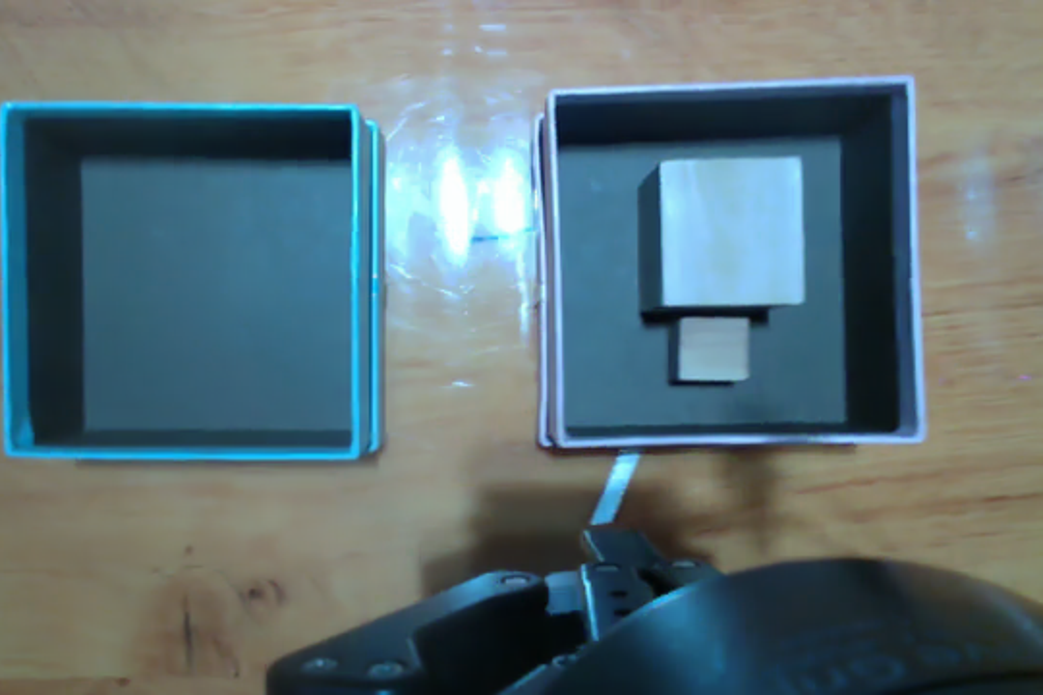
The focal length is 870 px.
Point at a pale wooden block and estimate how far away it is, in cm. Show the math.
Location: (732, 199)
Endpoints: (730, 158), (733, 305)
Apparent span = √((733 − 730)² + (305 − 158)²) = 147 px
True span ≈ 6.0 cm
Depth = focal length × true span ÷ apparent span = 870 × 6.0 ÷ 147 = 35.5 cm
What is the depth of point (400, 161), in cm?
43.2
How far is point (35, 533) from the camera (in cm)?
43.9
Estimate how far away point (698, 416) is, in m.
0.427
